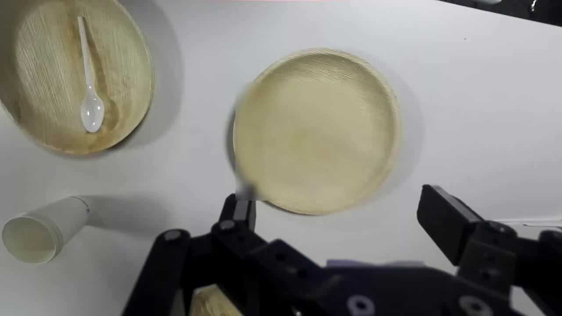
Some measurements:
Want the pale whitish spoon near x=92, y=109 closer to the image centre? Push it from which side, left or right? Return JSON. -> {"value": "left"}
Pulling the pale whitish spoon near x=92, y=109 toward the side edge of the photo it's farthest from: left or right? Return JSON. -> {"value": "right"}
